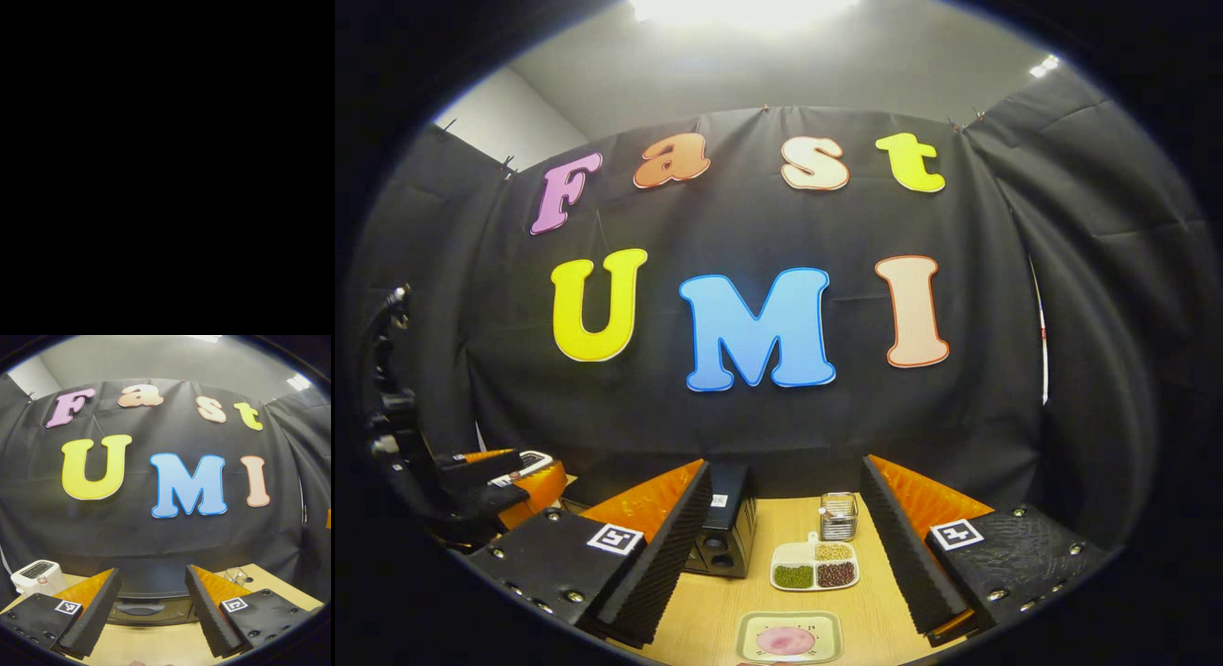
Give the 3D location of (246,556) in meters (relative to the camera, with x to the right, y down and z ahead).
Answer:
(0.483, 0.363, 0.706)

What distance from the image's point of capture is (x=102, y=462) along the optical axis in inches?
24.29

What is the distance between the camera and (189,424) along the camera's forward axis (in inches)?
26.87

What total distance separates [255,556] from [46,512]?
3.902 feet

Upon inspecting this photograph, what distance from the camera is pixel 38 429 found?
21.51 inches

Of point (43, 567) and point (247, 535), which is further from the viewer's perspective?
point (247, 535)

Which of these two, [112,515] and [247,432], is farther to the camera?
[247,432]

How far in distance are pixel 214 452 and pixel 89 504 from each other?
66.4 cm

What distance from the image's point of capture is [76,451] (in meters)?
0.58

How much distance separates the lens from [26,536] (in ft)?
1.69

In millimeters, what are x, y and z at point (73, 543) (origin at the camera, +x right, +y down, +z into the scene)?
(-426, 230, 562)

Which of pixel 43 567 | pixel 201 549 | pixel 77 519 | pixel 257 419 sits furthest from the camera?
pixel 257 419

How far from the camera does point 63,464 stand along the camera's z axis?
563 millimetres

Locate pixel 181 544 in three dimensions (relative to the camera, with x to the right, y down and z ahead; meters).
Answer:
(0.075, 0.222, 0.638)

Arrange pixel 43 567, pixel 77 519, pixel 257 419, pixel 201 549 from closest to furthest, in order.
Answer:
1. pixel 43 567
2. pixel 77 519
3. pixel 201 549
4. pixel 257 419

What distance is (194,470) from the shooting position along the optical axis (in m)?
0.67

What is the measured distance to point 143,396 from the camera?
65.8cm

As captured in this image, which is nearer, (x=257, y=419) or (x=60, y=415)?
(x=60, y=415)

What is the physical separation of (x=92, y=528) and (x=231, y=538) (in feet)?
2.19

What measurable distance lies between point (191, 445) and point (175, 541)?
0.52 metres

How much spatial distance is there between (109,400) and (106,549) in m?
0.93

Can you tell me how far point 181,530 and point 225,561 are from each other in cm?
33.8

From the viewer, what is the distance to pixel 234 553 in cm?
68.8
